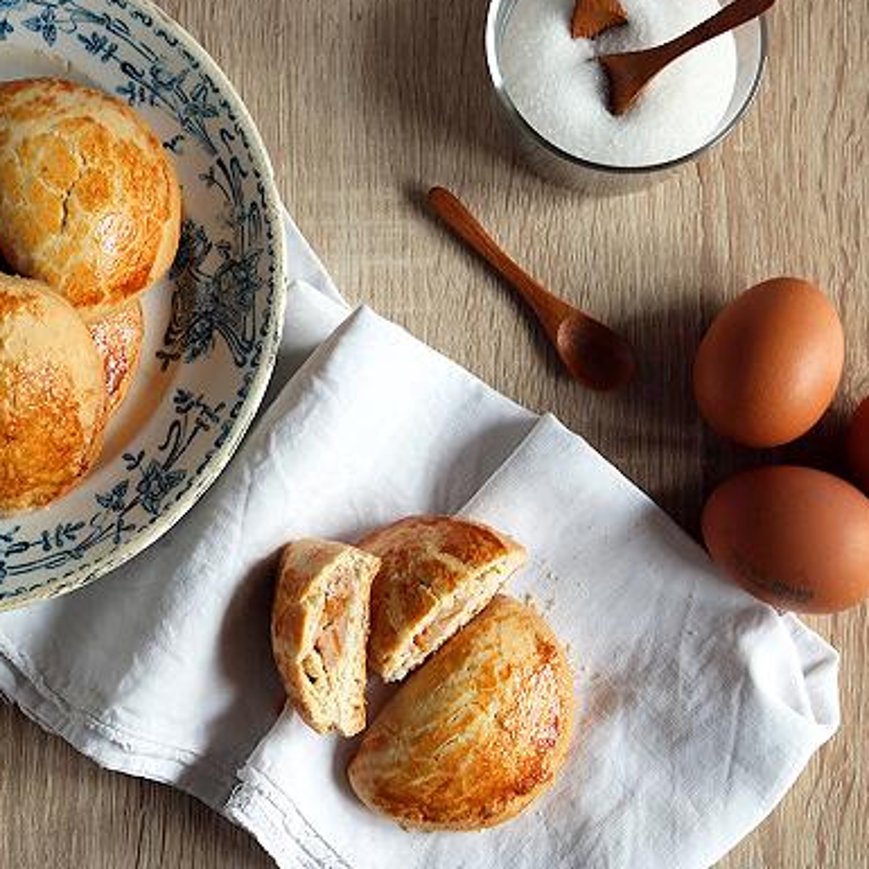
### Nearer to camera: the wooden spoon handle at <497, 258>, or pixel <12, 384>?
pixel <12, 384>

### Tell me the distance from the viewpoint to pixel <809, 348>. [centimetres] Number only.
67.3

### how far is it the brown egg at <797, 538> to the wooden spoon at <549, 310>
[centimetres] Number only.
10.6

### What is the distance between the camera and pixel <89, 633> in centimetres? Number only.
69.7

